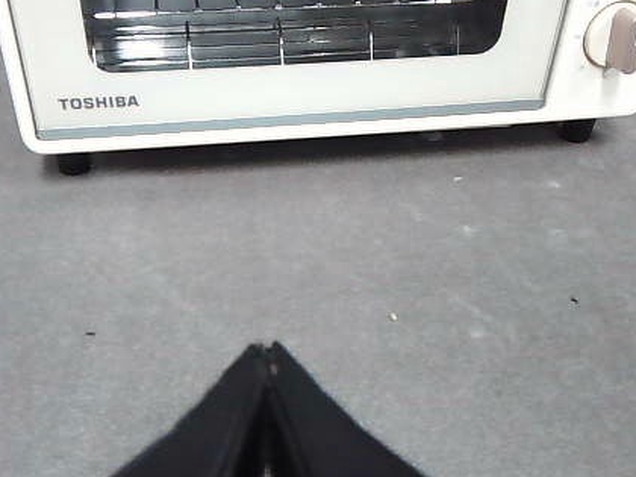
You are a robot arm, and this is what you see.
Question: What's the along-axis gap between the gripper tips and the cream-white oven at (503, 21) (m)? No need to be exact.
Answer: It's 0.28 m.

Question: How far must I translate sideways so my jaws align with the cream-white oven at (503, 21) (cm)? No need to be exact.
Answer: For the cream-white oven at (503, 21): 13 cm to the right.

